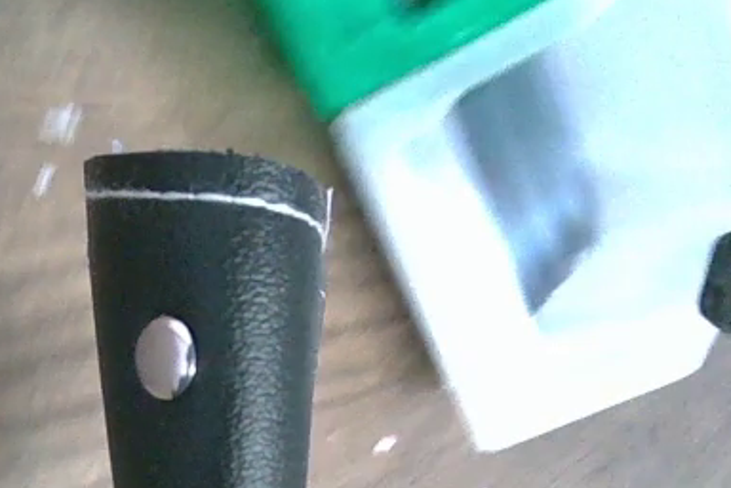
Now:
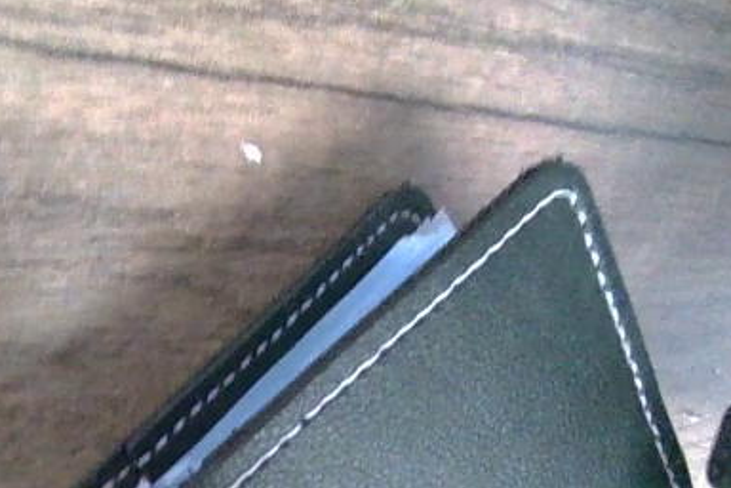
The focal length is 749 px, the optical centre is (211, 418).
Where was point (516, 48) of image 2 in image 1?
hidden
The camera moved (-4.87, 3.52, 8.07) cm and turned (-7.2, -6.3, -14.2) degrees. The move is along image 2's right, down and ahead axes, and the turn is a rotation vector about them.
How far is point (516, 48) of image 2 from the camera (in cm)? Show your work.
Match in image 1: hidden, so can't triangulate
Estimated depth: about 11.6 cm
